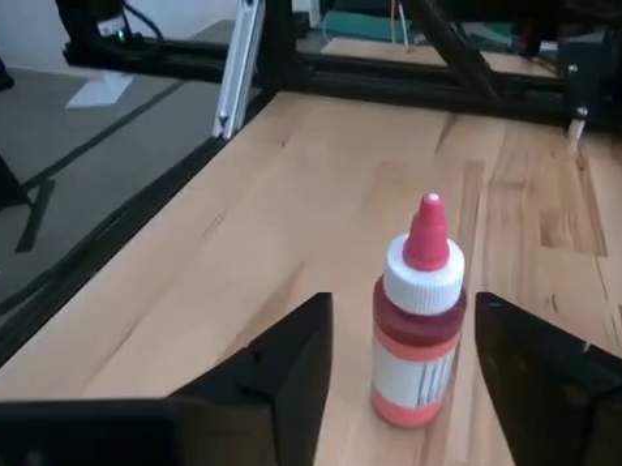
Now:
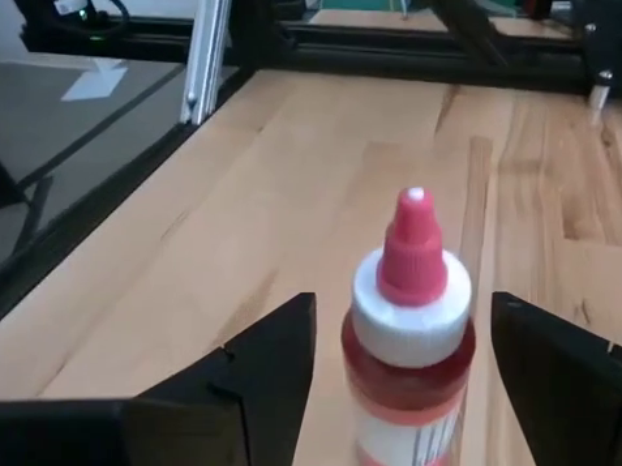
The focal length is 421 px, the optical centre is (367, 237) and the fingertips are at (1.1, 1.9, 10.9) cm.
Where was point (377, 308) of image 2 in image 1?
[402, 270]
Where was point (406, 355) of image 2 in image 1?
[419, 305]
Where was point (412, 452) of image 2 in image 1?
[419, 386]
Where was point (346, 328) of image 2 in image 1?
[377, 288]
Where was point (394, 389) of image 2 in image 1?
[409, 330]
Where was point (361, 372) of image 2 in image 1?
[386, 319]
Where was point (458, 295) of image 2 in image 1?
[456, 266]
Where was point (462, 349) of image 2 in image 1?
[457, 307]
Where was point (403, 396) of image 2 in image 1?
[416, 335]
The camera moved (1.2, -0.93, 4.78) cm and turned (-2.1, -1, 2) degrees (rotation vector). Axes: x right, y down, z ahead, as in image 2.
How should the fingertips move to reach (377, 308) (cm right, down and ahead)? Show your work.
Same point in image 1: (402, 270)
Lens distortion: small
Corrected for the turn = (402, 270) rotated by (2.1, 1, -2) degrees = (410, 253)
Shift in y = 253 - 308 = -55 px
Pixels from centre = 253 - 237 = 16 px
Depth = (focal length * move down - pixels from centre * move ahead) / shift = (421 * (-0.93) - 16 * 4.78) / (-55) = (-391.53 - 76.48) / (-55) = -468.01 / (-55) = 8.5 cm
Right of the camera = (x - centre x) * depth / focal length = (377 - 367) * 8.5 / 421 = 0.2 cm
Down from the camera = (y - centre y) * depth / focal length = (308 - 237) * 8.5 / 421 = 1.4 cm
From the fingertips = (right, down, depth) - fingertips = (0.2, 1.4, 8.5) - (1.1, 1.9, 10.9) = (-0.9, -0.5, -2.4) cm
Between the fingers? maybe
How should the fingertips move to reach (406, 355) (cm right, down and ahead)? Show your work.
Same point in image 1: (419, 305)
Lens distortion: small
Corrected for the turn = (419, 305) rotated by (2.1, 1, -2) degrees = (428, 287)
Shift in y = 287 - 355 = -68 px
Pixels from centre = 287 - 237 = 50 px
Depth = (focal length * move down - pixels from centre * move ahead) / shift = (421 * (-0.93) - 50 * 4.78) / (-68) = (-391.53 - 239) / (-68) = -630.53 / (-68) = 9.3 cm
Right of the camera = (x - centre x) * depth / focal length = (406 - 367) * 9.3 / 421 = 0.9 cm
Down from the camera = (y - centre y) * depth / focal length = (355 - 237) * 9.3 / 421 = 2.6 cm
From the fingertips = (right, down, depth) - fingertips = (0.9, 2.6, 9.3) - (1.1, 1.9, 10.9) = (-0.2, 0.7, -1.6) cm
Between the fingers? yes
